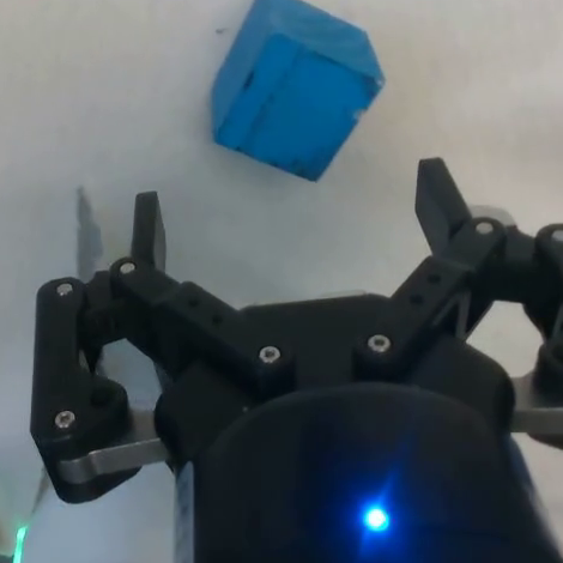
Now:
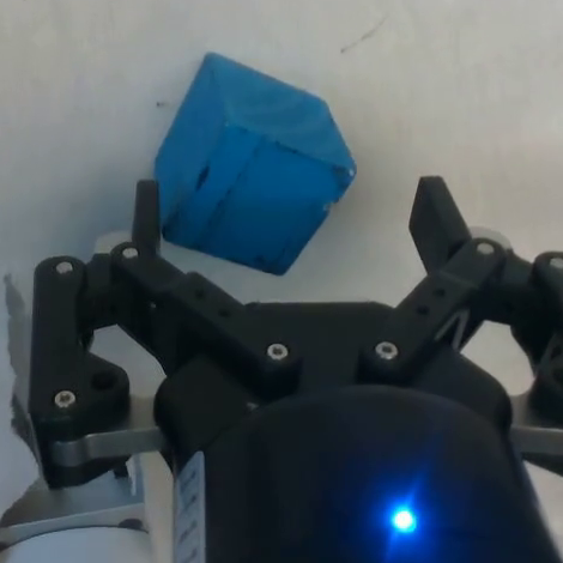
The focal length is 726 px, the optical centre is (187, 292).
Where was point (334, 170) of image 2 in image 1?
[364, 79]
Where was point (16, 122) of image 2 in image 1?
[97, 43]
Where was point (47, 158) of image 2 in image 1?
[121, 78]
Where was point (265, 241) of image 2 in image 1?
[302, 147]
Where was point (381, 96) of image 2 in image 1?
[417, 30]
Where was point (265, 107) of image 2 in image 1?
[308, 26]
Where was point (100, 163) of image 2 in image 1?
[165, 84]
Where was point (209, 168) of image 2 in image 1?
[254, 73]
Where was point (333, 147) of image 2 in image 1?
[366, 64]
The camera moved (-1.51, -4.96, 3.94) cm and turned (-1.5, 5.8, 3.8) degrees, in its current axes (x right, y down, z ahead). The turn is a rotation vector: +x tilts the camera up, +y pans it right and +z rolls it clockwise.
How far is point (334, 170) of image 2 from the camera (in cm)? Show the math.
In image 1: (364, 79)
Lens distortion: small
Corrected for the turn = (364, 79) rotated by (1.5, -5.8, -3.8) degrees = (274, 54)
Shift in y = 54 - 170 = -116 px
Pixels from centre = 54 - 292 = -238 px
Depth = (focal length × move down - pixels from centre × move ahead) / shift = (726 × (-4.96) - (-238) × 3.94) / (-116) = (-3600.96 - (-937.72)) / (-116) = -2663.24 / (-116) = 23.0 cm
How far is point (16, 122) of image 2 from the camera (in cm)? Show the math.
In image 1: (97, 43)
Lens distortion: small
Corrected for the turn = (97, 43) rotated by (1.5, -5.8, -3.8) degrees = (2, 26)
Shift in y = 26 - 122 = -96 px
Pixels from centre = 26 - 292 = -266 px
Depth = (focal length × move down - pixels from centre × move ahead) / shift = (726 × (-4.96) - (-266) × 3.94) / (-96) = (-3600.96 - (-1048.04)) / (-96) = -2552.92 / (-96) = 26.6 cm
